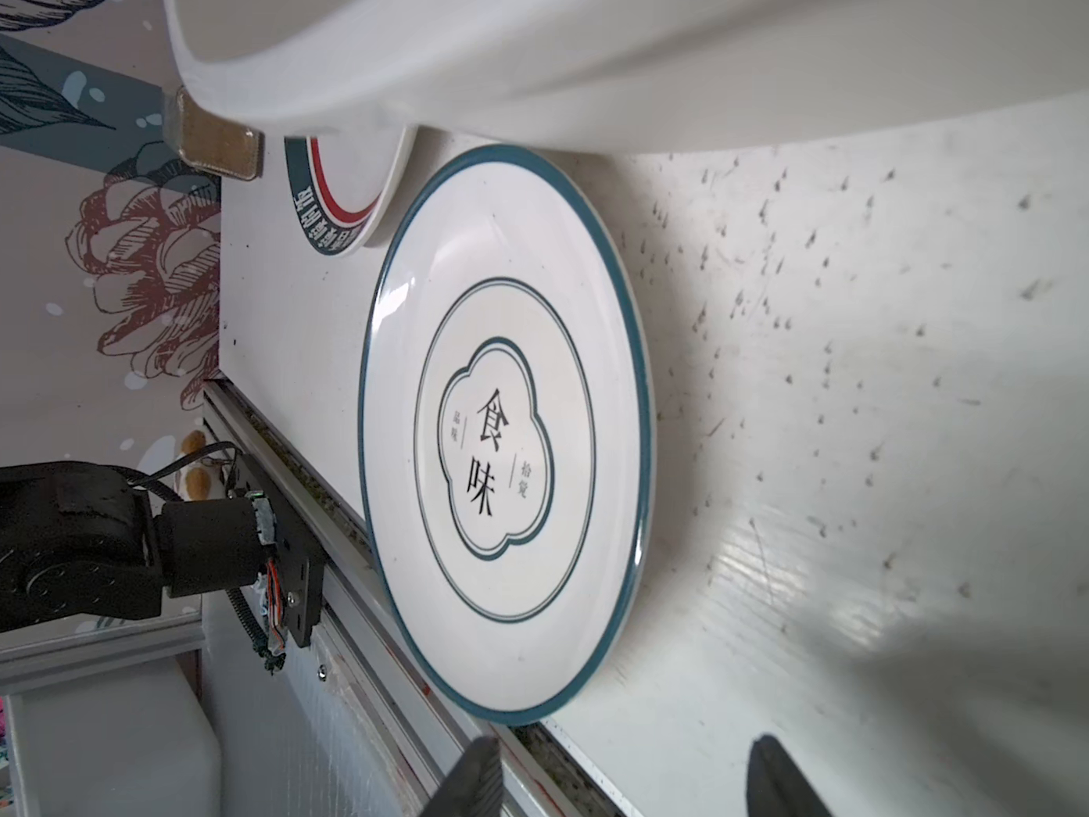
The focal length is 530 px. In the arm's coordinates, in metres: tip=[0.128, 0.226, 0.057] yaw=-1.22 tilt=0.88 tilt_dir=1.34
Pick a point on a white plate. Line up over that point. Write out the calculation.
White plate: pixel (502, 430)
Spot straight below the gripper: (761, 684)
Offset right in the image ≈ -0.098 m
Offset up in the image ≈ 0.059 m
Image right, in the arm's axes = (cos(yaw), sin(yaw)) = (cos(-1.22), sin(-1.22)) = (0.344, -0.939)
Image up, in the arm's axes = (-sin(yaw), cos(yaw)) = (0.939, 0.344)
Move = offset right × image right + offset up × image up = -0.098 × (0.344, -0.939) + 0.059 × (0.939, 0.344) = (0.022, 0.112) m
Goal = tip + move = (0.128, 0.226) + (0.022, 0.112) = (0.150, 0.338) m
Distance to move = √(0.022² + 0.112²) = 0.114 m
Lined up already (within 0.02 m)? 0.114 ≥ 0.02, so no
